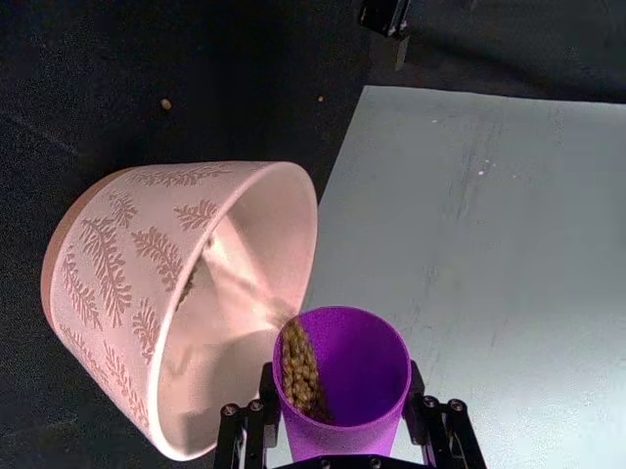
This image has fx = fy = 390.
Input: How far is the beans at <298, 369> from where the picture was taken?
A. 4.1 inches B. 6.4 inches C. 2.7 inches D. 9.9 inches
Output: B
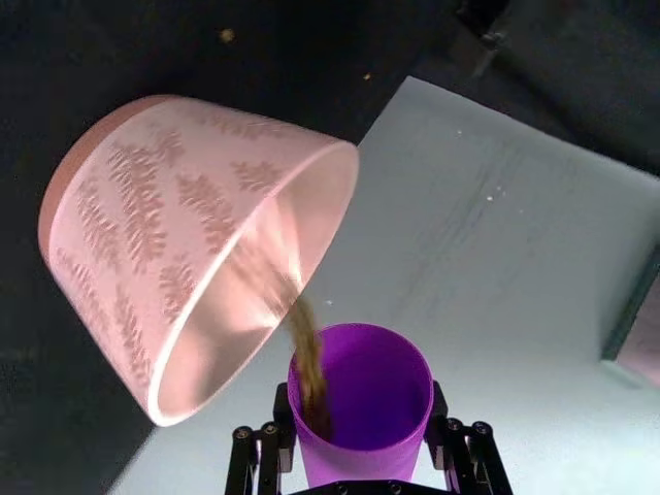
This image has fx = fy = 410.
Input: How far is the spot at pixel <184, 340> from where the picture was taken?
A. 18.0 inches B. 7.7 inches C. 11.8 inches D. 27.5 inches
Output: B
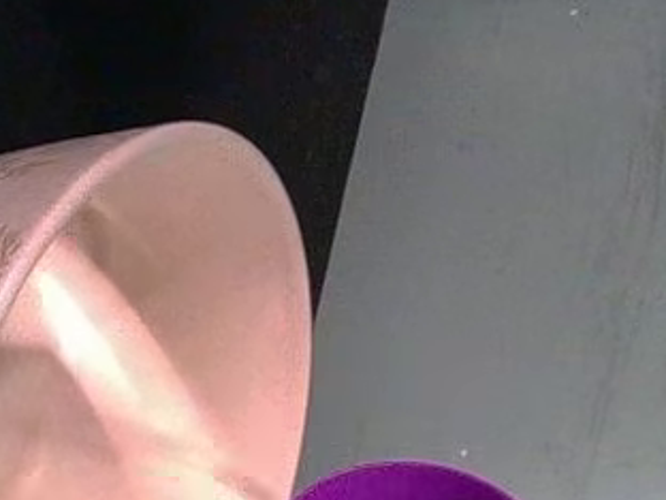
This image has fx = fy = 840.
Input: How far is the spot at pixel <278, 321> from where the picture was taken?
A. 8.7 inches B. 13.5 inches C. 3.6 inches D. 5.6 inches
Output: A
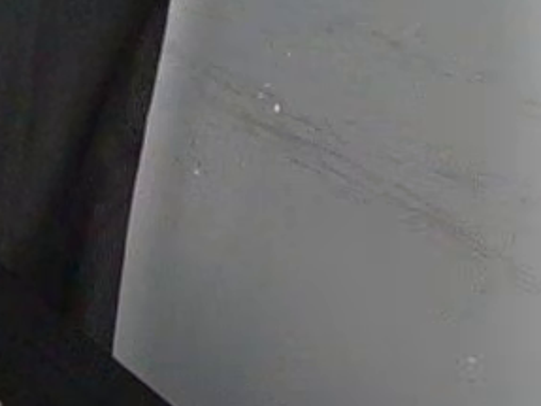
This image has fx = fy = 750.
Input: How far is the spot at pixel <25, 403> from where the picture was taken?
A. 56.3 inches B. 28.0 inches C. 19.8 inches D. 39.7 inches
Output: C
